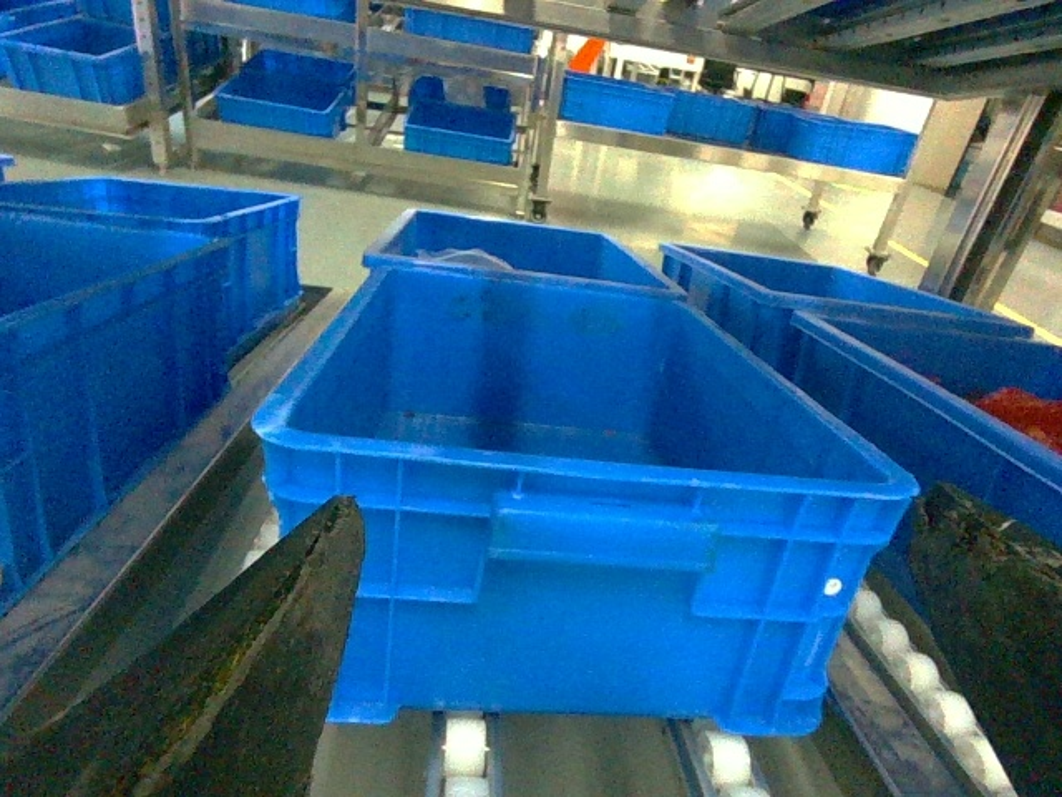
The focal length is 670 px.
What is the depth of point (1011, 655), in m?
0.078
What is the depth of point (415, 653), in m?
0.329
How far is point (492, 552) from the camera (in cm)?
29.0
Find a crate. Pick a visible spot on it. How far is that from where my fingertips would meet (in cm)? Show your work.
Where the fingertips would meet: at (602, 561), depth ≈ 10.1 cm
Crate: at (565, 482), depth ≈ 29.0 cm
Ahead = object depth − fingertip depth = 29.0 − 10.1 = 18.9 cm
Right of the fingertips ≈ 0.1 cm
Down from the fingertips ≈ 0.8 cm
Total distance = √(ahead² + right² + down²) = √(18.9² + 0.1² + 0.8²) = 18.9 cm
